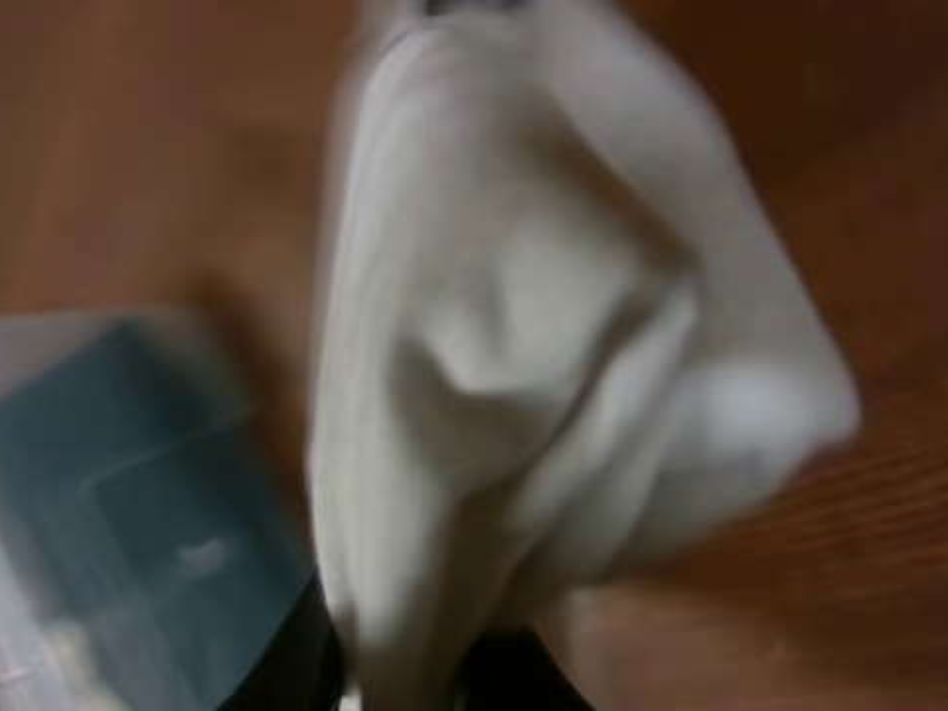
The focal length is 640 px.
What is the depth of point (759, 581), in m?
0.184
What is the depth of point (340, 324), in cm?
24.2
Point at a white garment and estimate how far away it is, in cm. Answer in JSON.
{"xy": [583, 376], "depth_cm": 17.0}
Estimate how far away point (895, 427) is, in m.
0.154
